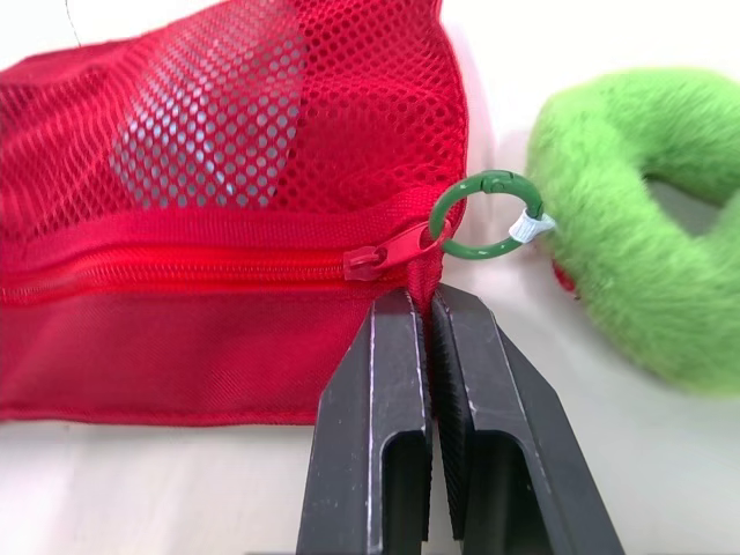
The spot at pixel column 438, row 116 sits 4.5 inches from the camera.
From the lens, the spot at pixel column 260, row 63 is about 4.8 inches away.
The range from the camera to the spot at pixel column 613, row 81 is 4.0 inches.
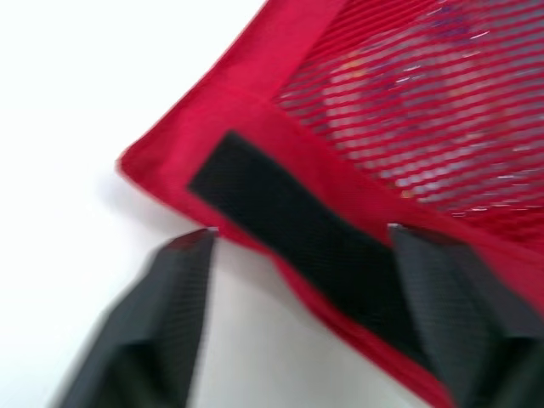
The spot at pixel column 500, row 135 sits 4.6 inches from the camera.
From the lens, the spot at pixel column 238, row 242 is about 4.7 inches away.
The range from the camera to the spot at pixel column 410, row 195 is 4.6 inches.
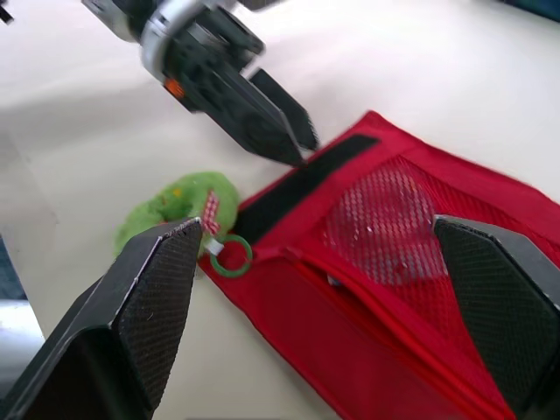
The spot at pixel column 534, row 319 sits 2.4 inches from the camera.
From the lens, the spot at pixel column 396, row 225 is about 7.5 inches away.
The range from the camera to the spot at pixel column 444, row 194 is 8.1 inches.
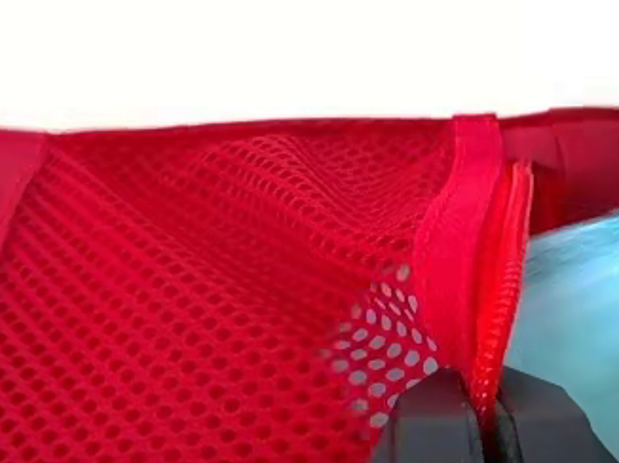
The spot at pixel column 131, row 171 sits 7.0 inches from the camera.
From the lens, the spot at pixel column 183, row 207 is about 6.6 inches away.
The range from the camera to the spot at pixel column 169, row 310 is 5.8 inches.
